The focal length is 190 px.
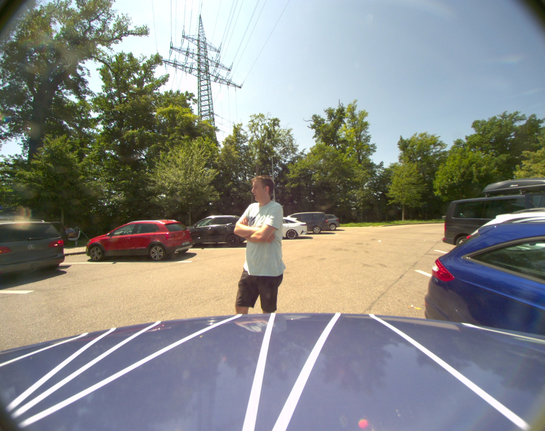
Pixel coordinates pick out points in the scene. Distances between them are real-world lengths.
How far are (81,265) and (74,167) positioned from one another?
926 cm

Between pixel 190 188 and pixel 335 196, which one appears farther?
pixel 335 196

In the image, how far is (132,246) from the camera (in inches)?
271

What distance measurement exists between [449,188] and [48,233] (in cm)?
3593

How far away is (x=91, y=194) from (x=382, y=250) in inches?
703

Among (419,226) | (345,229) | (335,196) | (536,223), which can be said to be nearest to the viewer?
(536,223)

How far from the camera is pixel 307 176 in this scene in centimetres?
3035

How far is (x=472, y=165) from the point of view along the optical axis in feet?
79.3

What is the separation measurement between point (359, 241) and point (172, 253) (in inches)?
380

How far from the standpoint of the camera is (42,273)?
5491 mm

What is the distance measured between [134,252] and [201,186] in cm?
1074

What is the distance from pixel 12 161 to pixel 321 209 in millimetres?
34445

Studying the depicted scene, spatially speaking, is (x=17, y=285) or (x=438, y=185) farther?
(x=438, y=185)

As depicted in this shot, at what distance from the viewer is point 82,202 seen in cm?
1256

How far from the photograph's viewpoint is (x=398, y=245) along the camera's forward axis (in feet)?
30.8

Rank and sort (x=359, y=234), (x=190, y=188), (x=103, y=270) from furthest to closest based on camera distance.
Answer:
(x=190, y=188)
(x=359, y=234)
(x=103, y=270)

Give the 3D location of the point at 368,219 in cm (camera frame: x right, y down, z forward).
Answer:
(1692, 27, 3407)

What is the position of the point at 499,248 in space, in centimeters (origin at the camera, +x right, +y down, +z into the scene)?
(181, 24, 153)

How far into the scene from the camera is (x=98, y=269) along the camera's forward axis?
6547 millimetres

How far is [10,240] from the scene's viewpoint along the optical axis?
17.2 feet

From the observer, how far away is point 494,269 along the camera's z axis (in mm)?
1435

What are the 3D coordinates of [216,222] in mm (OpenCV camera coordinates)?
(-2932, 242, 9867)
